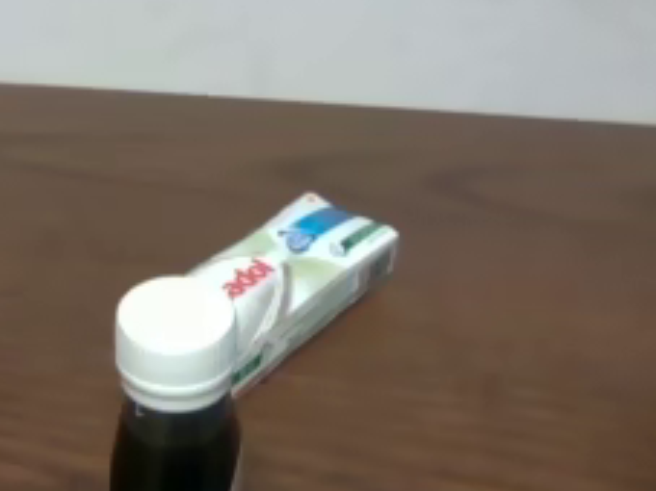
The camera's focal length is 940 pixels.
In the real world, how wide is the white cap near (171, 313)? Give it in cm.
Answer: 2.9 cm
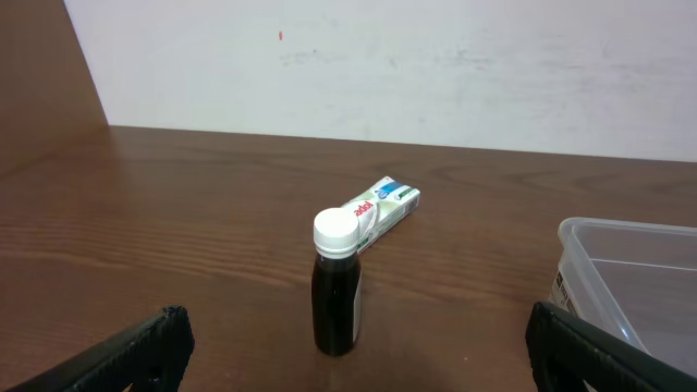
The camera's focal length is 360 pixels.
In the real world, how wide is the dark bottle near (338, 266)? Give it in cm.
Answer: 3.4 cm
